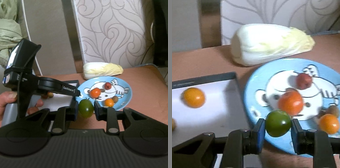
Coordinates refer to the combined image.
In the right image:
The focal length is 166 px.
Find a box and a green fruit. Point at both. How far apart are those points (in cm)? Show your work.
Box: pixel (208, 116), depth ≈ 23.4 cm
Green fruit: pixel (278, 127), depth ≈ 13.8 cm
Gap across the image ≈ 10.8 cm
Depth gap = 23.4 - 13.8 = 9.6 cm
Total distance = sqrt(gap across the image^2 + depth gap^2) = sqrt(10.8^2 + 9.6^2) = 14.4 cm
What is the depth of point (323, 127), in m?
0.237
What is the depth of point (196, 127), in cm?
21.6
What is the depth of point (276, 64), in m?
0.309
